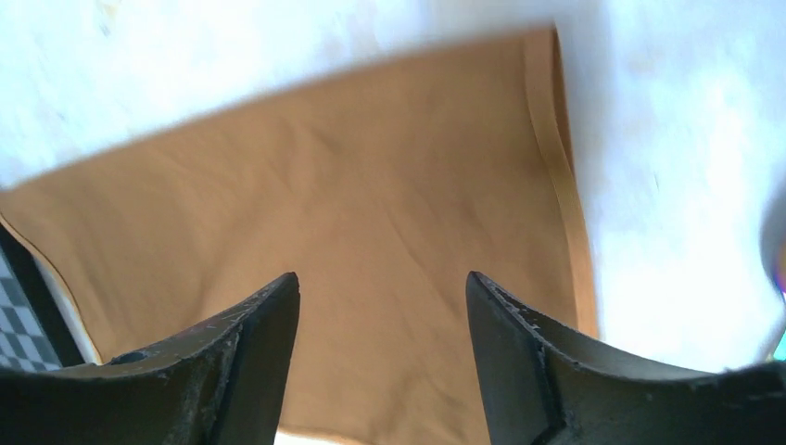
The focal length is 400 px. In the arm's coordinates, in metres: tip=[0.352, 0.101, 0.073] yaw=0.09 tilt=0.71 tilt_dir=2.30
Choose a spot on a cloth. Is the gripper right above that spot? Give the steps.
Cloth: pixel (380, 181)
Going straight down, the gripper lands at: (437, 235)
Offset right in the image ≈ -0.031 m
Offset up in the image ≈ 0.024 m
Image right, in the arm's axes = (cos(yaw), sin(yaw)) = (cos(0.09), sin(0.09)) = (0.996, 0.090)
Image up, in the arm's axes = (-sin(yaw), cos(yaw)) = (-0.090, 0.996)
Move = offset right * image right + offset up * image up = -0.031 * (0.996, 0.090) + 0.024 * (-0.090, 0.996) = (-0.033, 0.021) m
Goal = tip + move = (0.352, 0.101) + (-0.033, 0.021) = (0.319, 0.122) m
Length of the move = sqrt((-0.033)^2 + 0.021^2) = 0.039 m
Lined up (within 0.02 m)? 0.039 >= 0.02, so no
